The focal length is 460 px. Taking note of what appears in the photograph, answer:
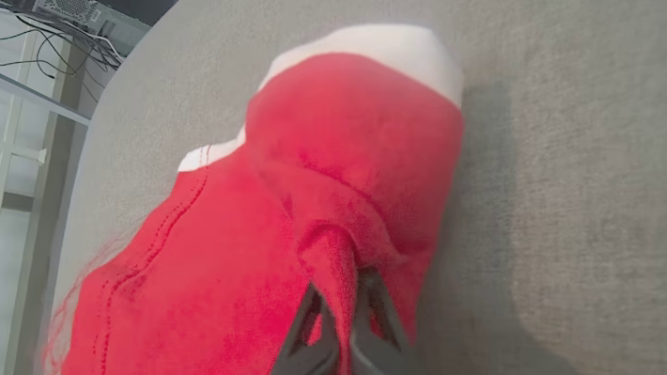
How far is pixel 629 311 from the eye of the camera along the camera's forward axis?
0.10m

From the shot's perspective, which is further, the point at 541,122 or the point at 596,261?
the point at 541,122

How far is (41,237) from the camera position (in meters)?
1.76

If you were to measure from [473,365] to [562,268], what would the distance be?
37 mm

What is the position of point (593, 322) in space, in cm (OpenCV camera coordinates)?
(6.2, 3.2, 10.6)

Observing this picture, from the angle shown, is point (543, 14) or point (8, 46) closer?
point (543, 14)

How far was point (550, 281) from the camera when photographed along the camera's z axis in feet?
0.38

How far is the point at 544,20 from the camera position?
0.466 ft

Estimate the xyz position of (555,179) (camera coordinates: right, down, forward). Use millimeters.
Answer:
(60, -2, 124)

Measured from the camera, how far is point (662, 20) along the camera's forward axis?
0.378 ft

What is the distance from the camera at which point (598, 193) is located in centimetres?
11.4

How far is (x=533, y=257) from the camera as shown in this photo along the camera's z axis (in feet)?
0.40

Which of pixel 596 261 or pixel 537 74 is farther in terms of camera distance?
pixel 537 74

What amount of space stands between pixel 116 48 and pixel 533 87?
1381mm

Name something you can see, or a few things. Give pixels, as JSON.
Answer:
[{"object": "red garment", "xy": [266, 271]}]

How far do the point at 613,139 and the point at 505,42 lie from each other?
5.1cm

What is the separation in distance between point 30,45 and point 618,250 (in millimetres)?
2056

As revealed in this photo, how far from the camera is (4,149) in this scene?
5.855 feet
